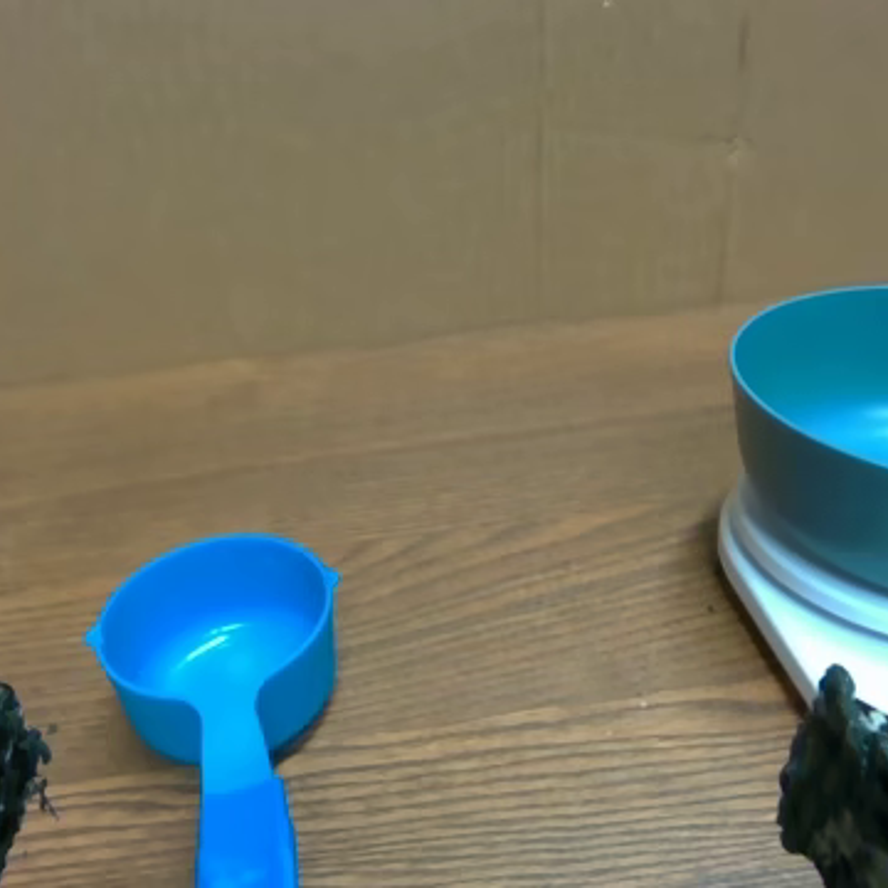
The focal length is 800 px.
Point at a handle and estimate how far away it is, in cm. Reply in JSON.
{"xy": [242, 834], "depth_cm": 21.3}
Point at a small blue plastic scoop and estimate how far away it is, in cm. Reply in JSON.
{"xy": [210, 637], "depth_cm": 33.1}
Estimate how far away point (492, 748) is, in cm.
28.8
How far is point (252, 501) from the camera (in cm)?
43.6
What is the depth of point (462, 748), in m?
0.289
